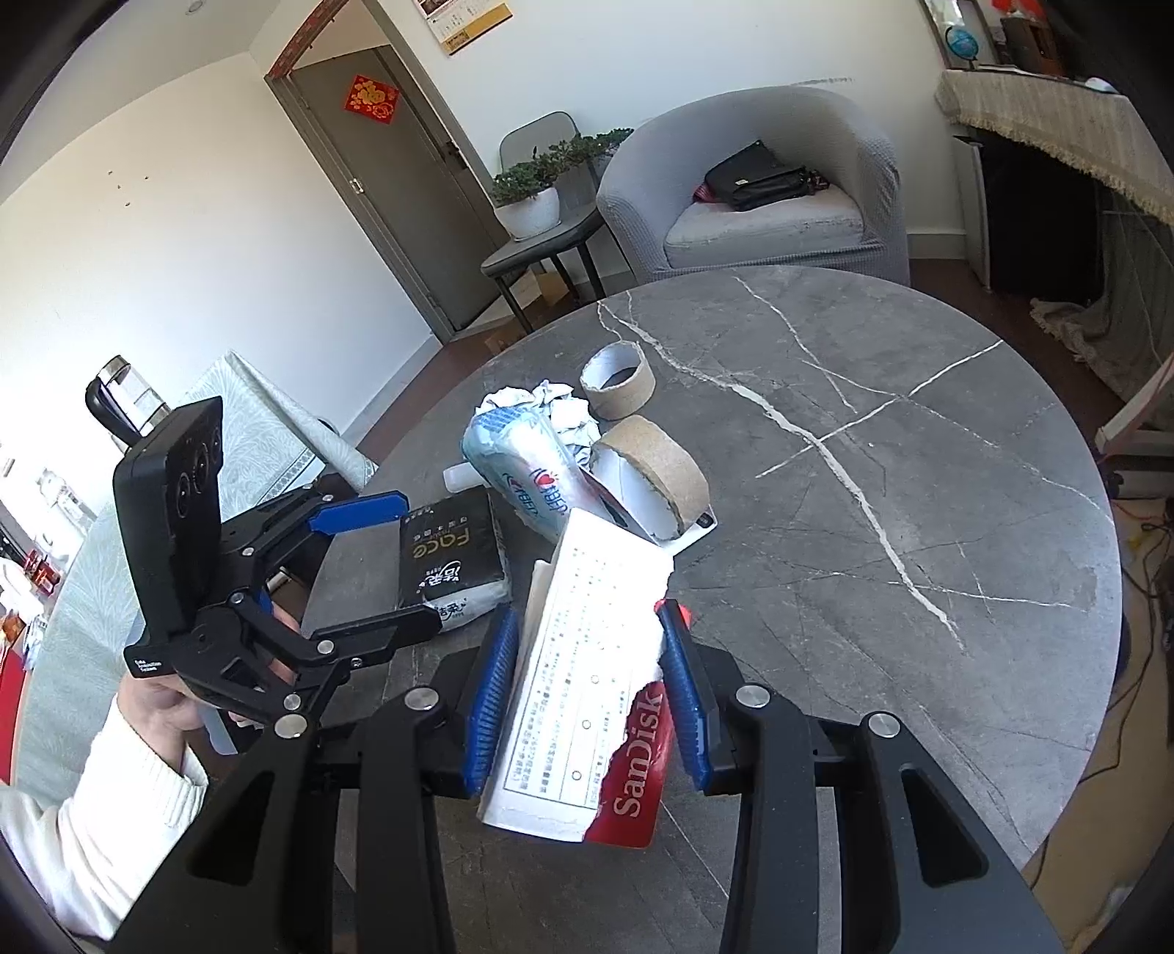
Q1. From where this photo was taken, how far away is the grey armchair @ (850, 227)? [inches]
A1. 27.5in

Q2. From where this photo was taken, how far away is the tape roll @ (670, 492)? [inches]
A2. 6.1in

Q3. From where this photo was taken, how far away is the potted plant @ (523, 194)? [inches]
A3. 43.8in

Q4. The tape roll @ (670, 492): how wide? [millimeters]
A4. 29mm

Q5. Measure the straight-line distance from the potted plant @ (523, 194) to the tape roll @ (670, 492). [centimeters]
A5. 132.5cm

